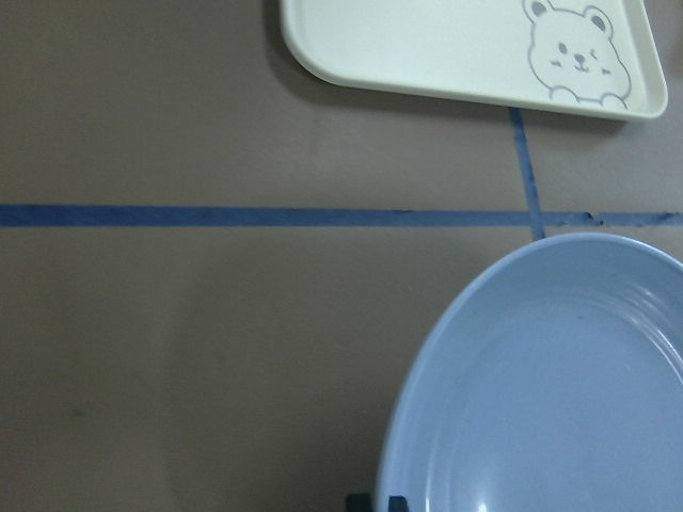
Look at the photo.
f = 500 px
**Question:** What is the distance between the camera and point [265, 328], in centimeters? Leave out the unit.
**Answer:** 23.5

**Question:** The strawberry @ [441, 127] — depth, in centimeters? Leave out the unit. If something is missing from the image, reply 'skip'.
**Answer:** skip

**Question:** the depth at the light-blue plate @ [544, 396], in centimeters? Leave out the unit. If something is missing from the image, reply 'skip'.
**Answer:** 20.3

